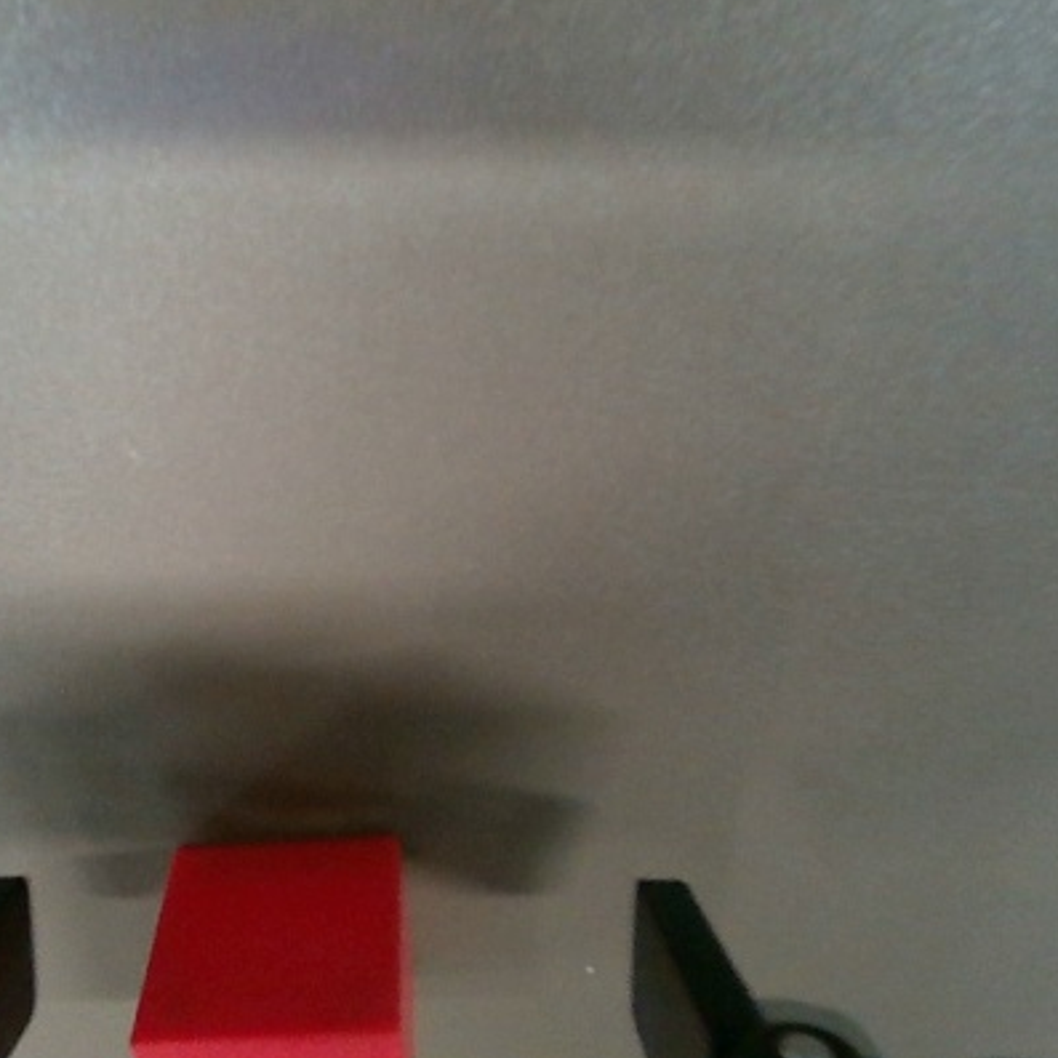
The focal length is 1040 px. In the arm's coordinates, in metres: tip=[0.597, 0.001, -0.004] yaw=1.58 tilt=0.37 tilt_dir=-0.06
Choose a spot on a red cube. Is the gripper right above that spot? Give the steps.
Red cube: pixel (278, 1006)
Going straight down, the gripper lands at: (335, 945)
Offset right in the picture ≈ -0.004 m
Offset up in the picture ≈ 0.023 m, ignoring height (the point only appears below the landing spot because of the viewpoint)
Picture right, in the arm's axes = (cos(yaw), sin(yaw)) = (cos(1.58), sin(1.58)) = (-0.009, 1.000)
Picture up, in the arm's axes = (-sin(yaw), cos(yaw)) = (-1.000, -0.009)
Move = offset right × picture right + offset up × picture up = -0.004 × (-0.009, 1.000) + 0.023 × (-1.000, -0.009) = (-0.023, -0.004) m
New position = tip + move = (0.597, 0.001) + (-0.023, -0.004) = (0.574, -0.003) m
Distance to move = √((-0.023)² + (-0.004)²) = 0.023 m
Lined up (within 0.02 m)? 0.023 ≥ 0.02, so no
